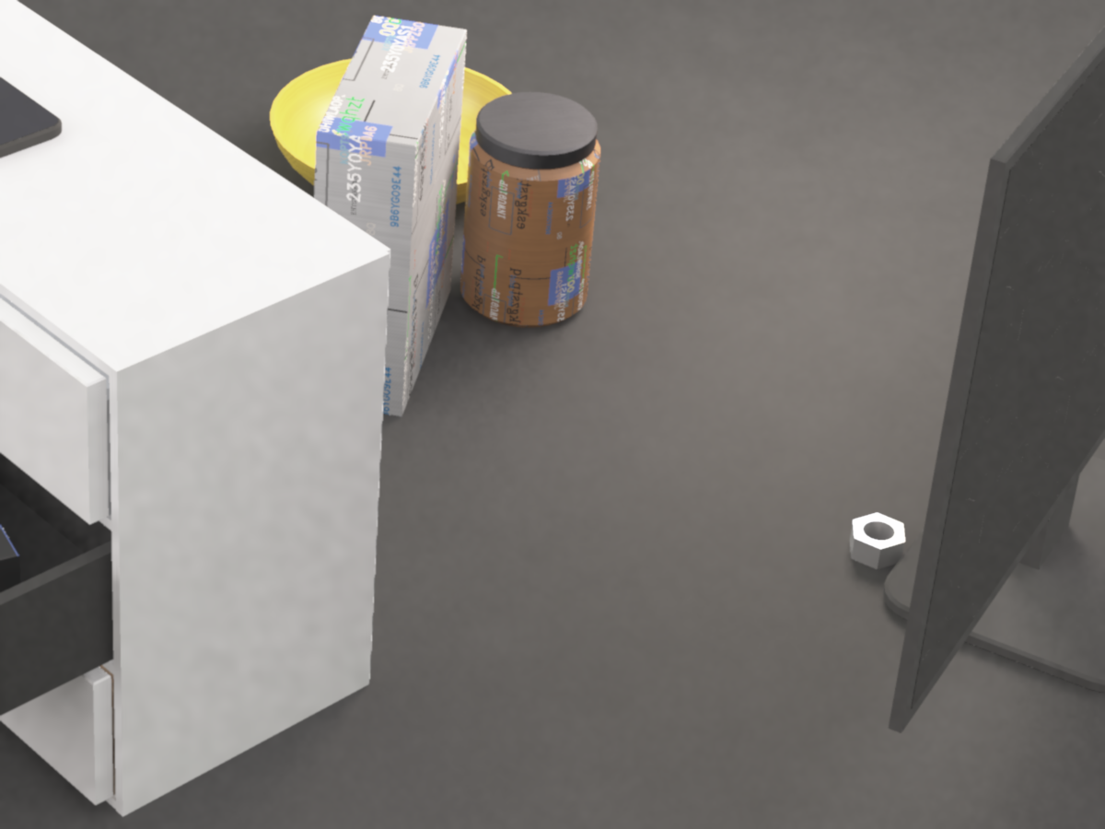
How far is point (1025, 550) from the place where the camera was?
1.840 m

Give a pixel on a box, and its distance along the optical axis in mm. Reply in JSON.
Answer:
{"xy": [400, 174], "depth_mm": 1938}

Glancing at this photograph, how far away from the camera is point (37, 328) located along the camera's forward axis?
1.585m

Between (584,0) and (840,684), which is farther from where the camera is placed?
(584,0)

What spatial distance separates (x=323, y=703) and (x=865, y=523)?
0.381m

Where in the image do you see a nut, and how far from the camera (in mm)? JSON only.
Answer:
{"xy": [877, 541], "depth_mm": 1946}

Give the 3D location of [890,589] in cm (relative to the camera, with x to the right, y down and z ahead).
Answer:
(21.1, 10.9, 191.8)

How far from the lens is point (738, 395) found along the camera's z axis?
6.873ft

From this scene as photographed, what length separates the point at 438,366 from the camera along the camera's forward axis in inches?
82.59

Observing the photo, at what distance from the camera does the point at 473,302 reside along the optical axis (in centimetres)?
214.4

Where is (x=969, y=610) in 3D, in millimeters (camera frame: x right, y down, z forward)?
(237, 111, 1752)

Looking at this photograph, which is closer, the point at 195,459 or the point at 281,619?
the point at 195,459

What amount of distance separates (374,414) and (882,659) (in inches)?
14.83

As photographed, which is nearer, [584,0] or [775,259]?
[775,259]

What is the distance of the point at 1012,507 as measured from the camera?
5.786 ft

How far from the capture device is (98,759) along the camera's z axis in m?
1.697

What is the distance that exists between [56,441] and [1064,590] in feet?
2.216

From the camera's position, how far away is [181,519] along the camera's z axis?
1634 mm

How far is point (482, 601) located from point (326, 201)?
0.910 feet
